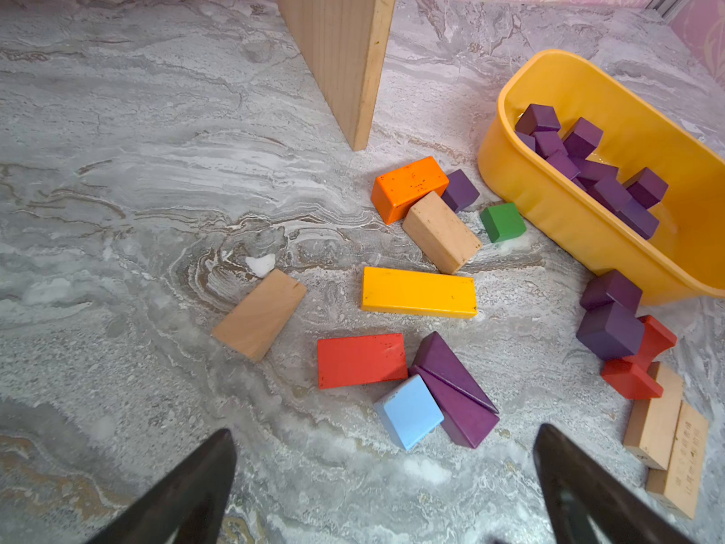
Along the tool axis, the small cube at <460, 189> sits beyond the tool tip by 21.8 centimetres.
The left/right gap between the gripper fingers and the yellow storage bin at <543, 203> measures 13.8 centimetres to the right.
With respect to the fingers, the small cube at <460, 189> is located on the right.
Seen from the hand camera, aiming at the small cube at <460, 189> calls for a shift up.
The fingertips would draw level with the yellow storage bin at <543, 203> after a forward move of 19.9 centimetres.
